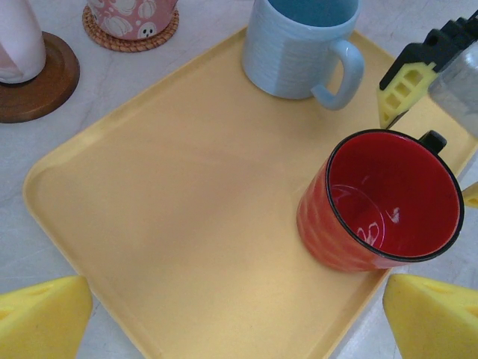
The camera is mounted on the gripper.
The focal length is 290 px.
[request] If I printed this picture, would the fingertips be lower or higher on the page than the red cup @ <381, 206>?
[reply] Lower
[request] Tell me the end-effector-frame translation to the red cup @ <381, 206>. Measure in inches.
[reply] Right by 5.1 inches / down by 2.4 inches / forward by 6.0 inches
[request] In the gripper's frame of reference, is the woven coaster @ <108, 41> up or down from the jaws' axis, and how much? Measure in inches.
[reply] Up by 2.7 inches
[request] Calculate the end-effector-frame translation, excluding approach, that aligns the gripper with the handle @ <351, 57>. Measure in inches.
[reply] Right by 3.7 inches / up by 2.3 inches
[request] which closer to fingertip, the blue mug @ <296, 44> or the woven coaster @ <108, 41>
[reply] The blue mug
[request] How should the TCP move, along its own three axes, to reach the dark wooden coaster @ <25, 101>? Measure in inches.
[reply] Left by 7.7 inches / up by 0.8 inches / forward by 8.3 inches
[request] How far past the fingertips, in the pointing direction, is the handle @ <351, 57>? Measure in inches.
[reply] 7.5 inches
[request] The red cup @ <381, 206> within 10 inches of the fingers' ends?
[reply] Yes
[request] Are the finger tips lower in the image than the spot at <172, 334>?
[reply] No
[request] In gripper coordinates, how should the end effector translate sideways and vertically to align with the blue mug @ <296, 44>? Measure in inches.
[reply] Right by 2.0 inches / up by 2.7 inches
